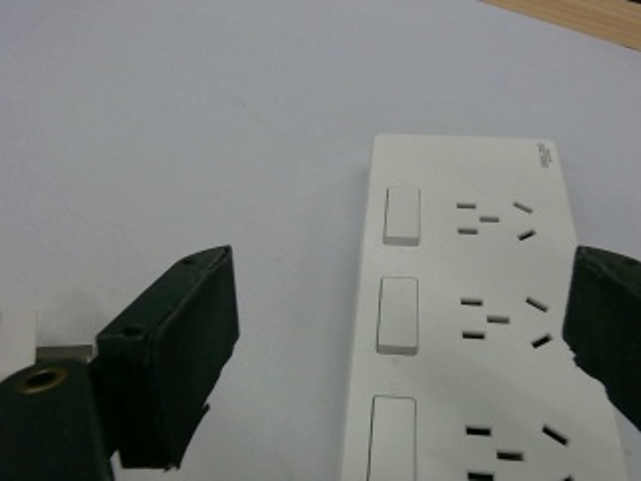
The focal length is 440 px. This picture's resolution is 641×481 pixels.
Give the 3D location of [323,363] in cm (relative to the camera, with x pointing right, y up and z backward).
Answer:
(0.2, -4.9, -17.2)

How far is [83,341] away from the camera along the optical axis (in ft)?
0.626

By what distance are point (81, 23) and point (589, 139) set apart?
1.167 feet

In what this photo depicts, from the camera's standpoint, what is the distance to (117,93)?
0.284 metres

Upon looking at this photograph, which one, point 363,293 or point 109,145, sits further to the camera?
point 109,145

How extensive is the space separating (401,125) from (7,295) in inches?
8.22

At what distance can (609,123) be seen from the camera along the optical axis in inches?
8.87

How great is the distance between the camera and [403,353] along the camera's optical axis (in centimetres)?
14.6

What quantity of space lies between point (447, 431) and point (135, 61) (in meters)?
0.296

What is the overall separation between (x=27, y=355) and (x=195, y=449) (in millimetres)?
65

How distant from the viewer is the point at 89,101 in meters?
0.282

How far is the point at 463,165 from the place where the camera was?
0.617 feet

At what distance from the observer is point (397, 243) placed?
170 mm

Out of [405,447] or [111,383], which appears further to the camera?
[405,447]

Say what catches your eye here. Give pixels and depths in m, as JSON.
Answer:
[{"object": "white power strip", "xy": [475, 309], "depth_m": 0.151}]

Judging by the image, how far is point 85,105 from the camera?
0.281 metres

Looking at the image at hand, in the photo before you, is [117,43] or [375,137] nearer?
[375,137]

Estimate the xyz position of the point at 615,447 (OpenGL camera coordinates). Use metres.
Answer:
(0.089, -0.062, -0.122)
